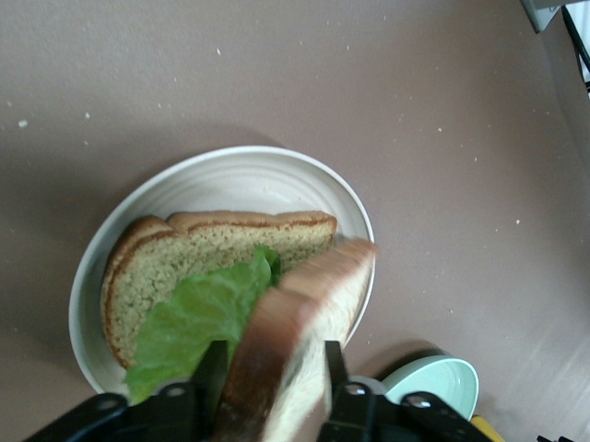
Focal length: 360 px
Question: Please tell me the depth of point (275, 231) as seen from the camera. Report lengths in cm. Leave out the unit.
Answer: 22.5

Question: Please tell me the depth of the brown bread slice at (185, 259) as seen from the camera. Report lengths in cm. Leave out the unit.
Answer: 19.7

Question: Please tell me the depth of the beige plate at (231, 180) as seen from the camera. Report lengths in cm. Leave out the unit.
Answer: 21.2

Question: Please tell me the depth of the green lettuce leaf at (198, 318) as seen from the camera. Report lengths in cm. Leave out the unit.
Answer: 17.3

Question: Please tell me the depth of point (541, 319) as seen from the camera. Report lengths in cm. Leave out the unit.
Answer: 50.1

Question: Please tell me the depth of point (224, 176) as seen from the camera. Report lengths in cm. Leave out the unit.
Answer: 20.8

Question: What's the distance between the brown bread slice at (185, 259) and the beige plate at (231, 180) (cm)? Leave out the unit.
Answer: 5.3

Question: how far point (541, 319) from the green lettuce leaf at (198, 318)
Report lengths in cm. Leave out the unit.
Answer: 51.9

